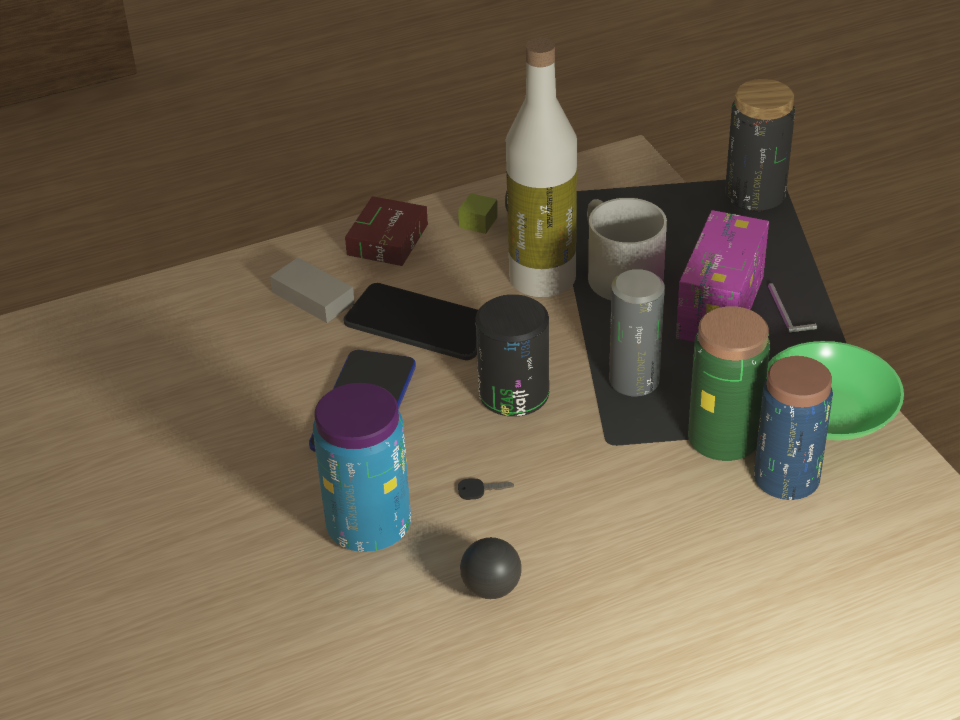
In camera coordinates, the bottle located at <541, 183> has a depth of 1.76 meters.
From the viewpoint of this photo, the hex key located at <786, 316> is 1.82 meters away.
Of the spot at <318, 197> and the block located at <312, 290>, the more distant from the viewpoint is the spot at <318, 197>.
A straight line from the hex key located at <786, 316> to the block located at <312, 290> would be 0.52 meters long.
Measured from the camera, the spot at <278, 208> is 3.32 meters away.
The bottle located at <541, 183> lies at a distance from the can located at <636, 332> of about 0.20 meters.
